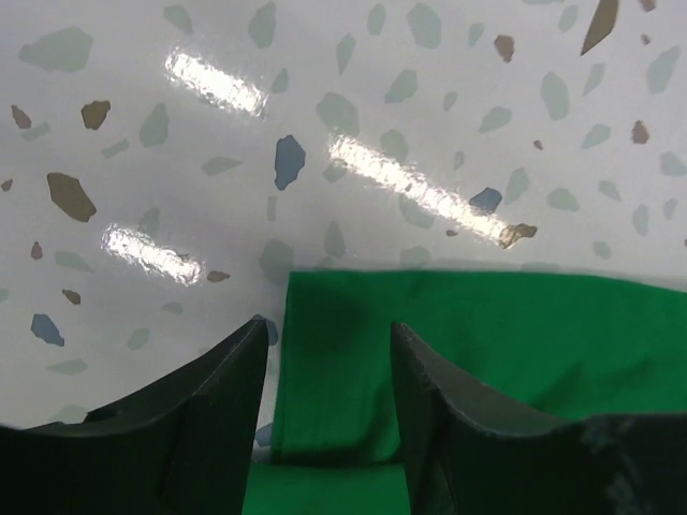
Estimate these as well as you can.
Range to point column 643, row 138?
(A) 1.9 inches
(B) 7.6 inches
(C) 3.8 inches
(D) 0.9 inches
B
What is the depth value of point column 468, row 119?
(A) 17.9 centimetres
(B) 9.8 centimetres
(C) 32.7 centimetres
A
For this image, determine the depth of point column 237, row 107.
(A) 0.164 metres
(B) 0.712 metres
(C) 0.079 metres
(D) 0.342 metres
A
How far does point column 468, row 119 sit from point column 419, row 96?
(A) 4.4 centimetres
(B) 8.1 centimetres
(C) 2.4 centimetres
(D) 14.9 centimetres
C
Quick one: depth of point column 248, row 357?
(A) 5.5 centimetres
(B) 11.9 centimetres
B
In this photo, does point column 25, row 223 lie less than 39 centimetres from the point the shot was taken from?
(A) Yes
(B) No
A
